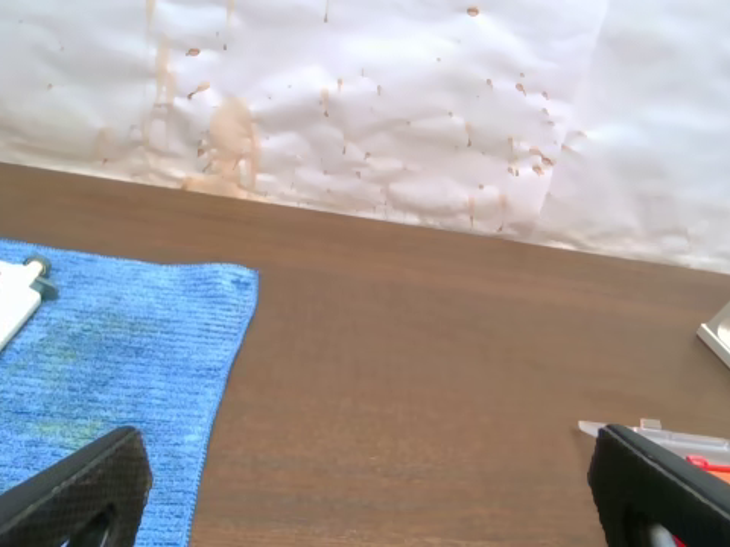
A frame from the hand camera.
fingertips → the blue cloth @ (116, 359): 28.6 cm.
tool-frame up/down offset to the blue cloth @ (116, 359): Down 12.5 cm.
